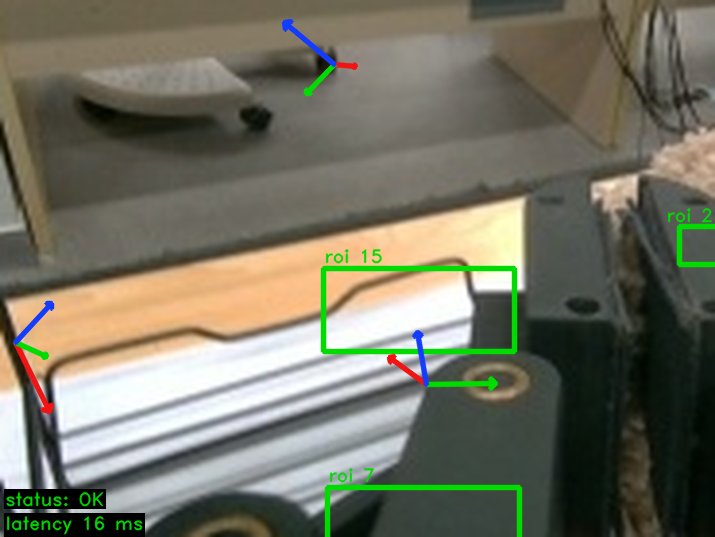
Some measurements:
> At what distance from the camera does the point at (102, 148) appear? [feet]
6.0
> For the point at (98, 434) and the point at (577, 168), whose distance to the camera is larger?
point at (577, 168)
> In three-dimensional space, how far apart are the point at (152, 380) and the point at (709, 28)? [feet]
5.7
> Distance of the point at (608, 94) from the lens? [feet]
5.8
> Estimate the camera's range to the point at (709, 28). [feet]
5.9
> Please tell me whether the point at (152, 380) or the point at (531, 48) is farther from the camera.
point at (531, 48)
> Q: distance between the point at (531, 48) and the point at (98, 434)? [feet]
6.0
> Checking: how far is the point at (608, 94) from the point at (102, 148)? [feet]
3.5
